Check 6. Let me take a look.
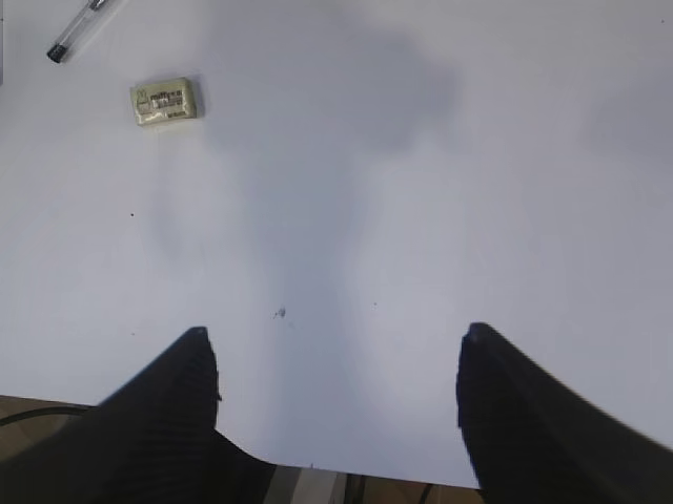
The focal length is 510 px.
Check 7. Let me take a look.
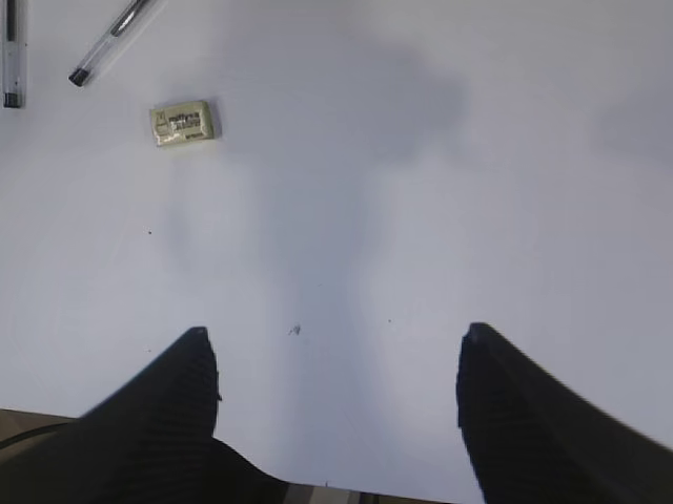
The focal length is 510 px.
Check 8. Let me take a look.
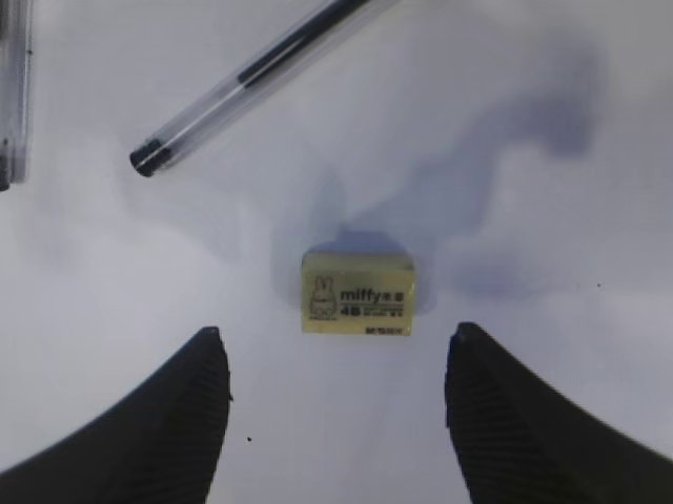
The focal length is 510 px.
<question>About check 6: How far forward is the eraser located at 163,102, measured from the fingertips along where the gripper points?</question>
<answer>Approximately 19.6 cm</answer>
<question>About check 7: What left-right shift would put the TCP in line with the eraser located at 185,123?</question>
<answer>8.1 cm left</answer>
